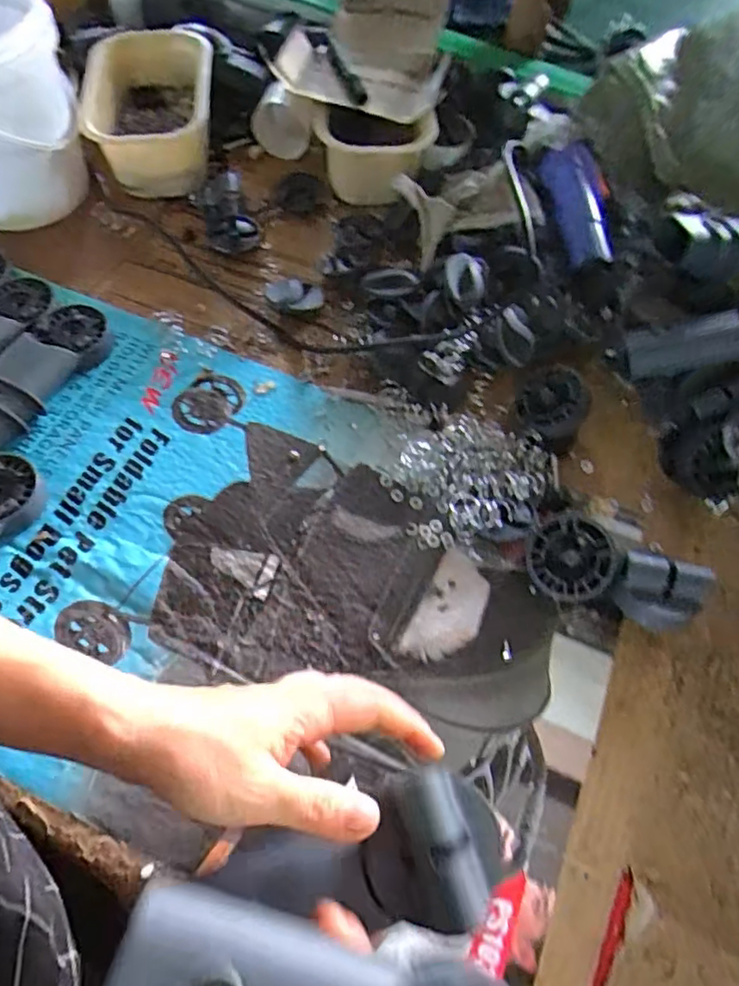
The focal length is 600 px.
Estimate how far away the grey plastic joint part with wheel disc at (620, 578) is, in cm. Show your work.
Edge pixels: (528, 540), (698, 612)
True size: about 14.3 cm
Apparent size = sqrt((698 - 528)^2 + (612 - 540)^2) = 185 px
Distance from the camera = focal length * true size / apparent size = 600 * 14.3 / 185 = 46.4 cm
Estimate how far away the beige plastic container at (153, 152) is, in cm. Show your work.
Edge pixels: (145, 30), (145, 198)
True size: about 19.0 cm
Apparent size = 198 - 30 = 168 px
Distance from the camera = focal length * true size / apparent size = 600 * 19.0 / 168 = 67.9 cm
